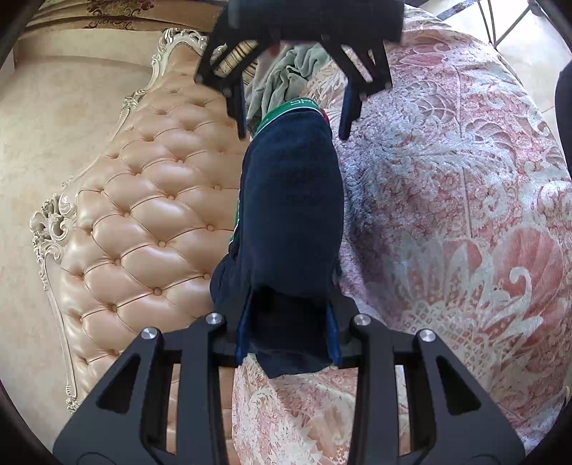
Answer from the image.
Measure the straight-line distance from pixel (393, 322) to pixel (256, 262). (Unit: centimeters) Tell me briefly.
Answer: Roughly 9.0 centimetres in a straight line.
Find the sofa seat and give the pixel.
Answer: (446, 214)
